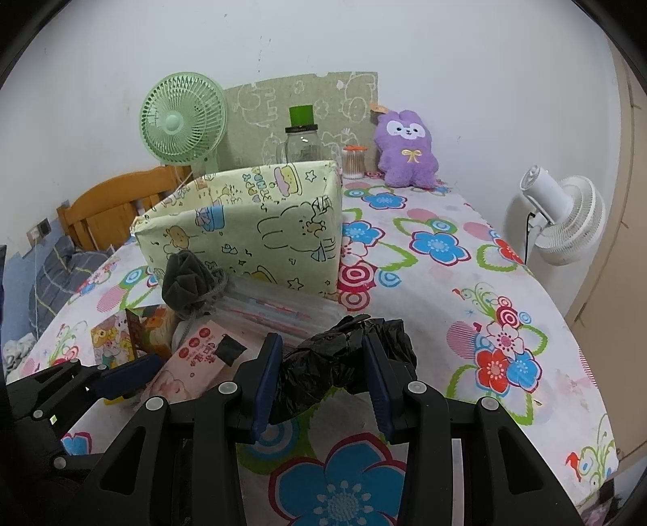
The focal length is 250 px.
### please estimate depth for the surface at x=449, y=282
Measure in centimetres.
23.5

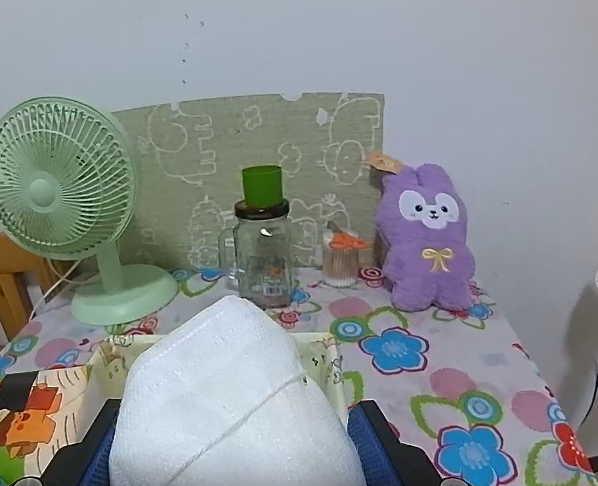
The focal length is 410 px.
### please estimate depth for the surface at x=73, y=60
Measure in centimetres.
55.3

